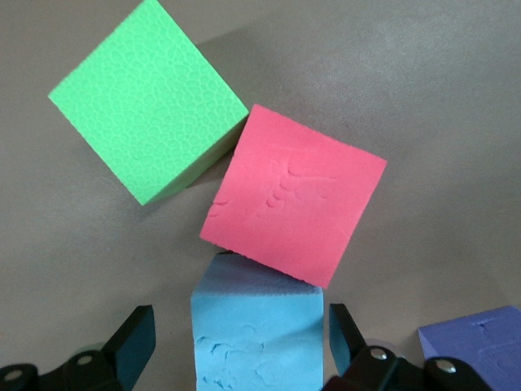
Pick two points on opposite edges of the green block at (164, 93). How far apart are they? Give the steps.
True span ~ 5.9 cm
Edges: (97, 152), (204, 59)
Apparent span = sqrt((204 - 97)**2 + (152 - 59)**2) = 142 px
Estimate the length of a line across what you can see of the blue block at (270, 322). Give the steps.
True span ~ 5.9 cm
Edges: (192, 322), (322, 322)
Apparent span = 322 - 192 = 130 px
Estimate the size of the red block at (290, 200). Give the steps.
True span ~ 6.0 cm
Edges: (263, 264), (320, 133)
Apparent span = sqrt((320 - 263)**2 + (264 - 133)**2) = 143 px
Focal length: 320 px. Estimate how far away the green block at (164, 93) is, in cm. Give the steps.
Distance = focal length * true span / apparent span = 320 * 5.9 / 142 = 13.3 cm
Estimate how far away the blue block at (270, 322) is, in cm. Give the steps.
Distance = focal length * true span / apparent span = 320 * 5.9 / 130 = 14.5 cm
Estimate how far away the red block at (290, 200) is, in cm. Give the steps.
Distance = focal length * true span / apparent span = 320 * 6.0 / 143 = 13.4 cm
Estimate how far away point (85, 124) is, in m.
0.130
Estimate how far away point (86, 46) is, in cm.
18.5
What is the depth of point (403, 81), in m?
0.179
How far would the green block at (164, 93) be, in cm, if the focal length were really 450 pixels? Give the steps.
Distance = focal length * true span / apparent span = 450 * 5.9 / 142 = 18.7 cm
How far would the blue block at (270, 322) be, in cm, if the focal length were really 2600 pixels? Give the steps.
Distance = focal length * true span / apparent span = 2600 * 5.9 / 130 = 118.0 cm
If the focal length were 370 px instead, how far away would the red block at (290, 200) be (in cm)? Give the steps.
Distance = focal length * true span / apparent span = 370 * 6.0 / 143 = 15.5 cm
